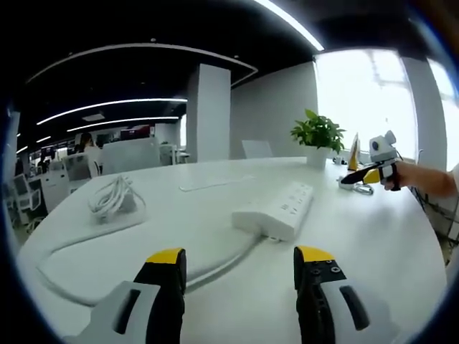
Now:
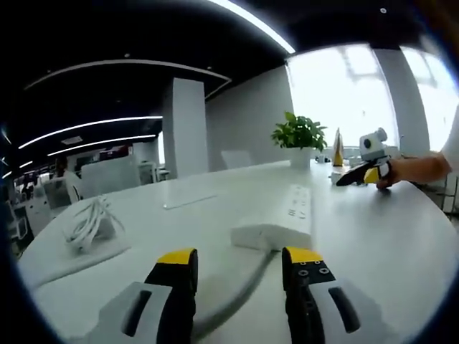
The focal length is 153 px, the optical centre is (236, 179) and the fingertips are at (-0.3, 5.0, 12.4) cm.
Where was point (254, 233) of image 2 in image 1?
[248, 218]
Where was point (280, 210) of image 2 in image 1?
[275, 203]
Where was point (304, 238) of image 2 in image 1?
[289, 230]
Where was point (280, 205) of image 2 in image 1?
[277, 198]
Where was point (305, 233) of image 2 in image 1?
[290, 224]
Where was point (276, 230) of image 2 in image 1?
[266, 219]
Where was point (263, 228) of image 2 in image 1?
[255, 216]
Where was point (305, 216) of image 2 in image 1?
[296, 211]
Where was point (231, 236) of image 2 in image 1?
[232, 219]
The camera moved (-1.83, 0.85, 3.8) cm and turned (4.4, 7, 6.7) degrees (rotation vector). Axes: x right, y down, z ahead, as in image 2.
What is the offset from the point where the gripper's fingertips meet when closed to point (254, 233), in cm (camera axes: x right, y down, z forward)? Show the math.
Same point in image 1: (248, 218)
Lens distortion: small
Without the rotation = (248, 218) rotated by (-4.4, -7, -6.7) degrees = (235, 230)
Disparity in x = 235 − 254 = -19 px
Pixels from centre = 235 − 236 = -1 px
Depth = (focal length × move right − pixels from centre × move ahead) ÷ disparity = (153 × (-1.83) − (-1) × 3.8) ÷ (-19) = (-279.99 − (-3.8)) ÷ (-19) = -276.19 ÷ (-19) = 14.5 cm
Right of the camera ≈ 1.8 cm
Down from the camera ≈ 5.3 cm
From the fingertips = (right, down, depth) − fingertips = (1.8, 5.3, 14.5) − (-0.3, 5.0, 12.4) = (2.1, 0.3, 2.1) cm
If I closed now, would that point be between the fingertips? no
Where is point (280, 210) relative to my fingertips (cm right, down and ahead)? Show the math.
Same point in image 1: (275, 203)
Lens distortion: small
Without the rotation = (275, 203) rotated by (-4.4, -7, -6.7) degrees = (259, 211)
Disparity in x = 259 − 280 = -21 px
Pixels from centre = 259 − 236 = 23 px
Depth = (focal length × move right − pixels from centre × move ahead) ÷ disparity = (153 × (-1.83) − 23 × 3.8) ÷ (-21) = (-279.99 − 87.4) ÷ (-21) = -367.39 ÷ (-21) = 17.5 cm
Right of the camera ≈ 5.4 cm
Down from the camera ≈ 3.7 cm
From the fingertips = (right, down, depth) − fingertips = (5.4, 3.7, 17.5) − (-0.3, 5.0, 12.4) = (5.7, -1.3, 5.1) cm
If I closed now, would that point be between the fingertips? no
